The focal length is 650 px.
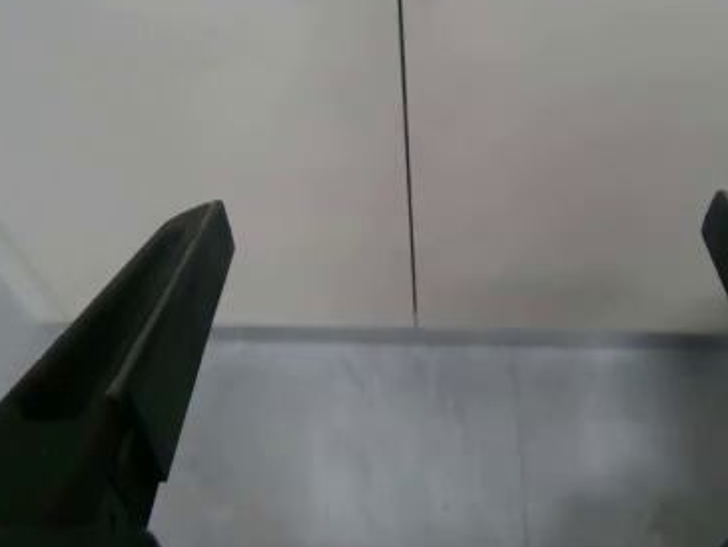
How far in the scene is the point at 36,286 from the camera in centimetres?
75.5

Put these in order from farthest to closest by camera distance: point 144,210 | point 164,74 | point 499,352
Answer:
1. point 499,352
2. point 144,210
3. point 164,74

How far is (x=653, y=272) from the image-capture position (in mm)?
650

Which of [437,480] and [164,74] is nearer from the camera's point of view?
[164,74]

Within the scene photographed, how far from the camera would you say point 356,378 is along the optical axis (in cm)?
87.9

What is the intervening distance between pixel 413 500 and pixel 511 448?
0.444ft

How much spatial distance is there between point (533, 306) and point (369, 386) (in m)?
0.26

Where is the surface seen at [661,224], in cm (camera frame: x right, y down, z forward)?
(28.5, -4.6, 59.1)

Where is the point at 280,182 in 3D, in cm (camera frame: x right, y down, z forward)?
(-7.3, -8.2, 59.1)

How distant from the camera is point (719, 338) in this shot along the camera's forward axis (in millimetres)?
829

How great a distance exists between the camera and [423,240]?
2.092 ft

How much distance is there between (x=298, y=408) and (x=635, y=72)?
1.932 feet

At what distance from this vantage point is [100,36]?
486 millimetres

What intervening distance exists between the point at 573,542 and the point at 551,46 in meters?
0.55

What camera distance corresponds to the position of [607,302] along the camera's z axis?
2.290ft

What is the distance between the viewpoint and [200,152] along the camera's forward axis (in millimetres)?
569

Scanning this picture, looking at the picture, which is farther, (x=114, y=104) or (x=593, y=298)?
(x=593, y=298)
